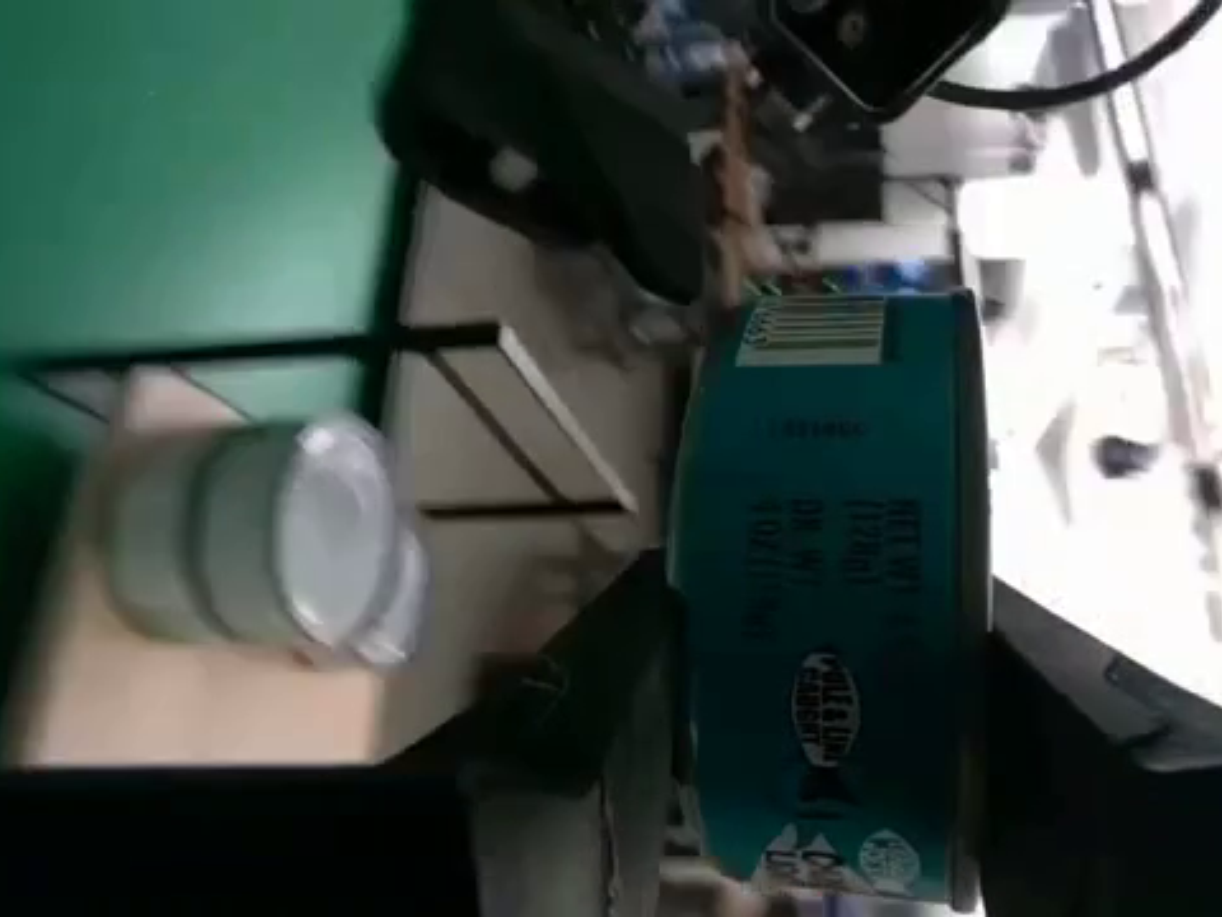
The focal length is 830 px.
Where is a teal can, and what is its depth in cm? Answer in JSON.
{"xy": [831, 612], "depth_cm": 8.6}
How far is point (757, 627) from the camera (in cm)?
8.7
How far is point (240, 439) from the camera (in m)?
0.28
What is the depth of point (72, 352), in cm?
31.7
